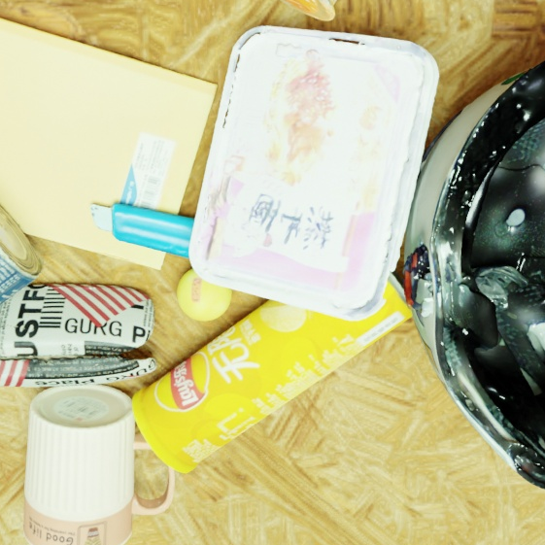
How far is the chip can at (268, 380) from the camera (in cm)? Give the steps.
Edge pixels: (150, 448), (392, 278)
True size across the view ≈ 21.4 cm
Size in the image = sqrt((392 - 150)^2 + (448 - 278)^2) = 296 px
Focal length ≈ 890 px
Depth = focal length * true size / size in the image = 890 * 21.4 / 296 = 64.3 cm
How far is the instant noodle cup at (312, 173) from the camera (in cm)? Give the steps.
Edge pixels: (342, 34), (282, 303)
True size across the view ≈ 18.0 cm
Size in the image = sqrt((342 - 282)^2 + (303 - 34)^2) = 276 px
Depth = focal length * true size / size in the image = 890 * 18.0 / 276 = 58.0 cm
